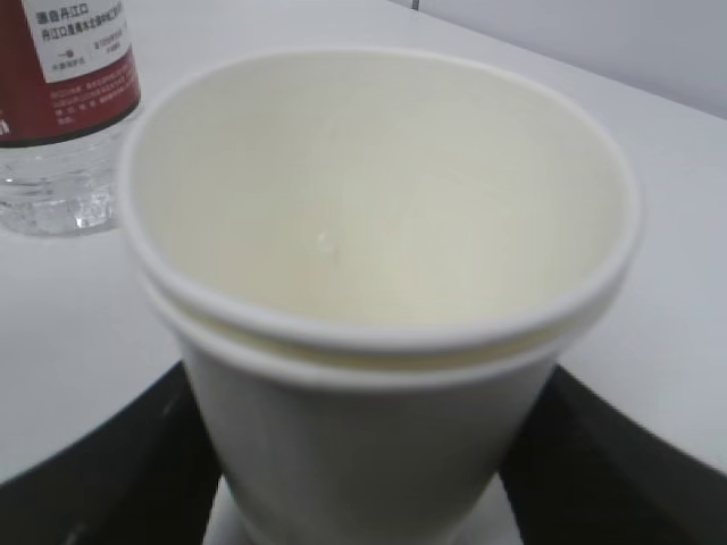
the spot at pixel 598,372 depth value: 6.2 inches
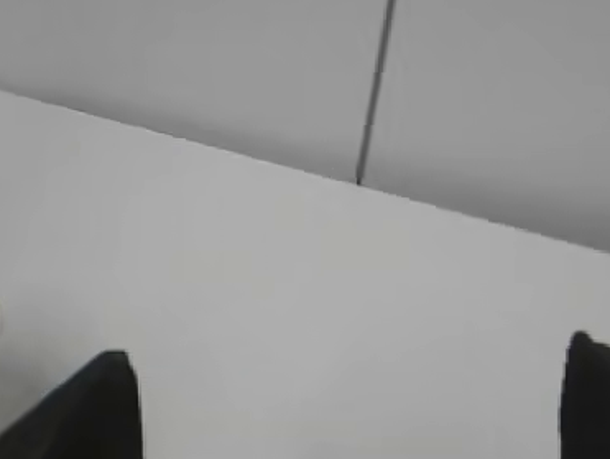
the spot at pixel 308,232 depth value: 20.8 inches
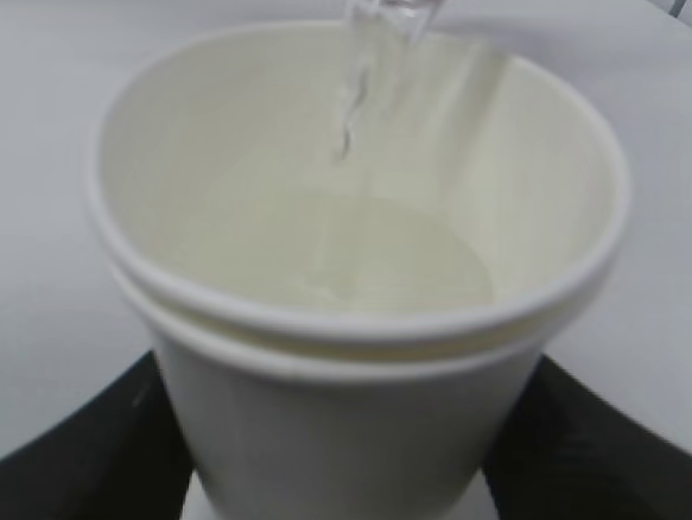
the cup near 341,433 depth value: 2.8 inches
